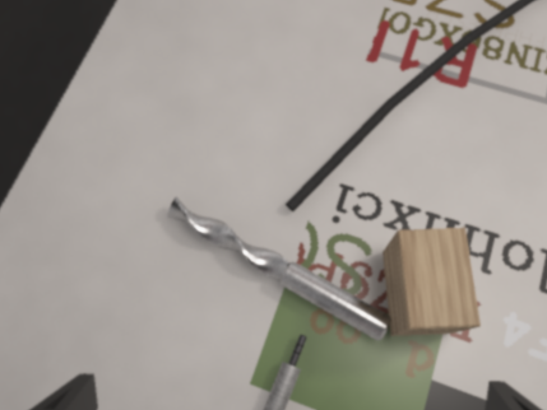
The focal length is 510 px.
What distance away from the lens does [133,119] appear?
0.902 ft

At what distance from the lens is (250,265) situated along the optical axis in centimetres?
24.7

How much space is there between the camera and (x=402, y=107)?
0.883 ft

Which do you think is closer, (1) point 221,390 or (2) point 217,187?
(1) point 221,390

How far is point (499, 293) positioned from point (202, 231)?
14.2 cm

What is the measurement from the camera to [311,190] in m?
0.253

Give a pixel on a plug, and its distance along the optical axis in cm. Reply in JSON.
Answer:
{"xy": [281, 392], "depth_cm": 22.1}

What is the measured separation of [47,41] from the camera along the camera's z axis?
0.774 m

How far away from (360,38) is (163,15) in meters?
0.114

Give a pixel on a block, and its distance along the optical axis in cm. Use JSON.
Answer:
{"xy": [430, 283], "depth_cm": 20.0}

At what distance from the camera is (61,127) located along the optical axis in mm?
275

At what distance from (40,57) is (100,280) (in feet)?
2.103

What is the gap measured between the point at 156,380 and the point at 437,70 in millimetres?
210

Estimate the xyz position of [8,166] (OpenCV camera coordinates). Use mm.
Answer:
(-404, -59, 784)

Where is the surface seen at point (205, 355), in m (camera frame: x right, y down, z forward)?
(-0.031, 0.069, 0.236)

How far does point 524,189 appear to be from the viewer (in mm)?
252

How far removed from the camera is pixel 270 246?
250 mm

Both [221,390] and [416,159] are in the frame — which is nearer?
[221,390]
